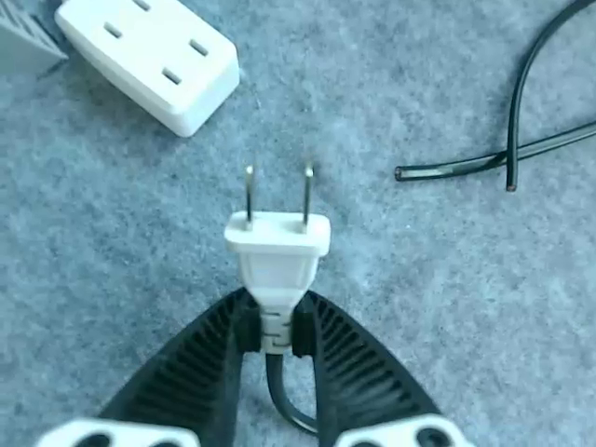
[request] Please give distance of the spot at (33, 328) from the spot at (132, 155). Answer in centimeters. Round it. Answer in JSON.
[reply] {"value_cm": 6}
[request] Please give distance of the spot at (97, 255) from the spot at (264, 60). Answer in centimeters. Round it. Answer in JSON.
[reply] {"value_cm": 8}
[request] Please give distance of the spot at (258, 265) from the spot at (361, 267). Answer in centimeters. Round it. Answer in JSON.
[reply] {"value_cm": 5}
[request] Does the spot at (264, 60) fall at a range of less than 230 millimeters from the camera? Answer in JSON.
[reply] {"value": true}
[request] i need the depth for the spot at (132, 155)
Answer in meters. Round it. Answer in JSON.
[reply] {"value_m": 0.13}
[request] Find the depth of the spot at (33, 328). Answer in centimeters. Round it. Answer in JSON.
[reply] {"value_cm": 12}
